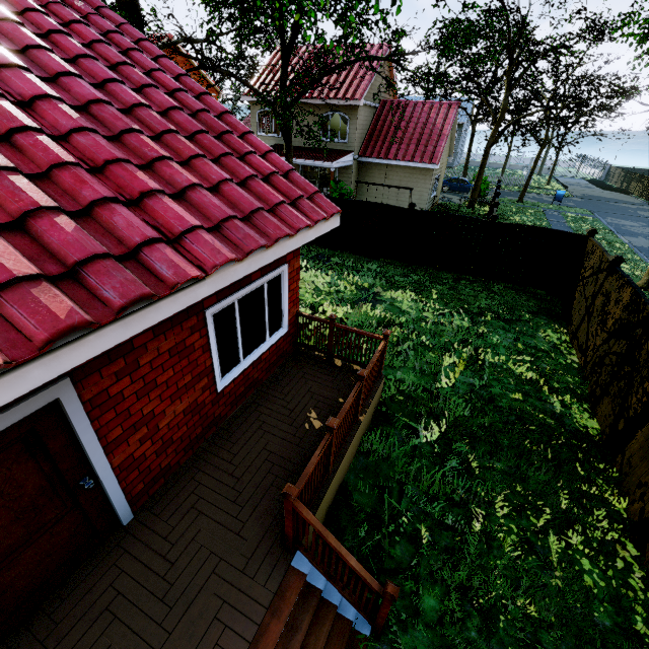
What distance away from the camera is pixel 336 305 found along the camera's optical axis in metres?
10.6

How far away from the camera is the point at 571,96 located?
83.2 feet

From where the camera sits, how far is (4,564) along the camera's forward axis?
2848 millimetres

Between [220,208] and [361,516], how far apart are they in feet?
15.4

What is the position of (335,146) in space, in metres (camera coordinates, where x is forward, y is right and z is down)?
(21.28, 0.70, -11.67)

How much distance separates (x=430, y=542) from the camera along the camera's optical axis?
464 cm

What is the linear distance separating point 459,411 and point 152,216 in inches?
254

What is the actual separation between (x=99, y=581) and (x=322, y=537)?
2427 millimetres

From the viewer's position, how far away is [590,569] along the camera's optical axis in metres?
4.49

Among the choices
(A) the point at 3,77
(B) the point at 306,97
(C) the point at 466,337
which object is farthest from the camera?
(B) the point at 306,97

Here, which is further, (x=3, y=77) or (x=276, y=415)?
(x=276, y=415)

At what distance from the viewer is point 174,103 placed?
4621mm

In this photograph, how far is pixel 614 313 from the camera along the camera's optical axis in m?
7.58

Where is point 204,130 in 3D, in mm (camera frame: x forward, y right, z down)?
(4641, -1718, -2777)

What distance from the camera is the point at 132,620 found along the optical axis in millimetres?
3176

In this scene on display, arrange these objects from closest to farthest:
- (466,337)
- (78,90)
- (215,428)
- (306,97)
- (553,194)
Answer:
(78,90), (215,428), (466,337), (306,97), (553,194)

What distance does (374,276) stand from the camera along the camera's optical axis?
1295 cm

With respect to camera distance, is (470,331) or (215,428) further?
(470,331)

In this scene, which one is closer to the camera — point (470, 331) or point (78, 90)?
point (78, 90)

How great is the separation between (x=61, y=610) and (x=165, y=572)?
942 millimetres

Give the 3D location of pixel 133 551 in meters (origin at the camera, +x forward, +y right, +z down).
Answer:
(3.67, -2.16, 2.57)

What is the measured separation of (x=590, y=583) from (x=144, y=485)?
6005mm

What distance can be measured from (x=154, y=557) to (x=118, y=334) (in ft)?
9.20
